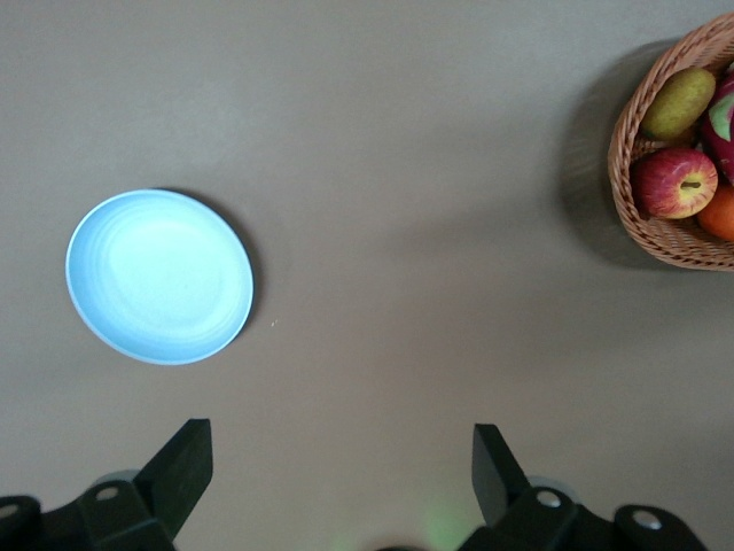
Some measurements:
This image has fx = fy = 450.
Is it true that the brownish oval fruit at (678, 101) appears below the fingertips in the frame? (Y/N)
N
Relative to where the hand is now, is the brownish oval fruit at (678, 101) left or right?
right
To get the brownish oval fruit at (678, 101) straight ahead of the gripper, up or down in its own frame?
up
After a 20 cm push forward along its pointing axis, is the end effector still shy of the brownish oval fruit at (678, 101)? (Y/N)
Y
